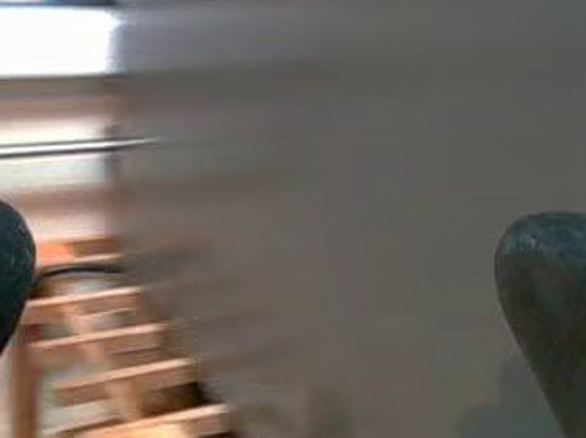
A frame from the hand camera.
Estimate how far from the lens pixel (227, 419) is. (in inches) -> I'd say 17 inches.
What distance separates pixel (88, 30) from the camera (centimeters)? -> The depth is 51 centimeters.
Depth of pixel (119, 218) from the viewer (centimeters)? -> Around 55 centimeters.
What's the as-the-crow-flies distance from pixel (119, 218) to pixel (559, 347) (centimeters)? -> Roughly 48 centimeters.
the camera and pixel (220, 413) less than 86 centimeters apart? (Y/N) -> Y
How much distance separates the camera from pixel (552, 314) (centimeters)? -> 9 centimeters or so.
